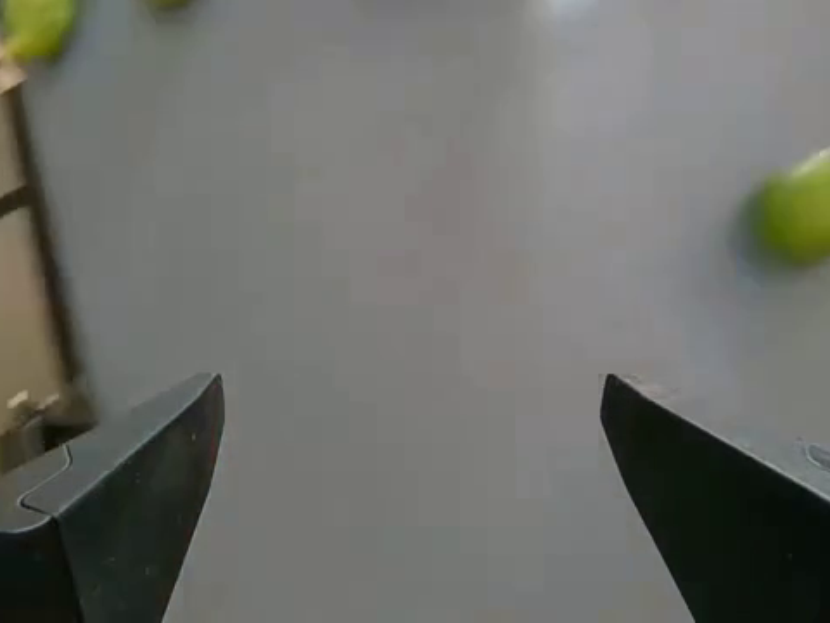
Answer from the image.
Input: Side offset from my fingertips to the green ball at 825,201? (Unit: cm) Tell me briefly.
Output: Estimate: 18 centimeters to the right.
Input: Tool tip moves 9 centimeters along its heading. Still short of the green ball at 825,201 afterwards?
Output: Yes.
